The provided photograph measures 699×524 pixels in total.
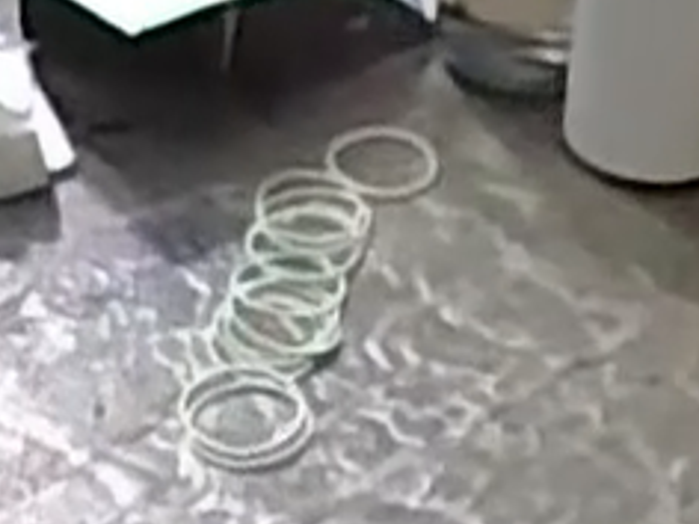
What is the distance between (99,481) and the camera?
0.657 meters

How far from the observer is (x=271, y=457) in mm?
667

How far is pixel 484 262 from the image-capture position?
0.740m

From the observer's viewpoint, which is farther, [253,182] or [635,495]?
[253,182]

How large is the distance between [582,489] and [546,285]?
0.096 metres

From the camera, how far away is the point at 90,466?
0.660 metres

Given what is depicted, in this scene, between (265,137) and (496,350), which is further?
(265,137)

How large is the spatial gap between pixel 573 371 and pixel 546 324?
0.071 feet

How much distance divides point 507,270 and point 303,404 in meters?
0.100

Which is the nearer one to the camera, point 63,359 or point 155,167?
point 63,359

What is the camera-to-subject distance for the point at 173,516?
64.8cm

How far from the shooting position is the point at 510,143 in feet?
2.608

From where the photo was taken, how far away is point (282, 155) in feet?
2.557

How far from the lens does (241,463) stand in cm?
66.5

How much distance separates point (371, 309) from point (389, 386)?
1.41 inches

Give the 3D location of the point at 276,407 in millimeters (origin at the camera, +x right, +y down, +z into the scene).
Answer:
(-24, 49, 682)

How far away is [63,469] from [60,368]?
0.048 meters

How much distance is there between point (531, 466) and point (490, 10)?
21.0cm

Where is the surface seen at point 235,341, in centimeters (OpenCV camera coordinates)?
(-3.9, 2.8, 70.1)

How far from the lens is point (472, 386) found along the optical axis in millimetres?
699

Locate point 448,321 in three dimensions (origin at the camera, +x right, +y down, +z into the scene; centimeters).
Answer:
(3.4, 2.1, 71.7)
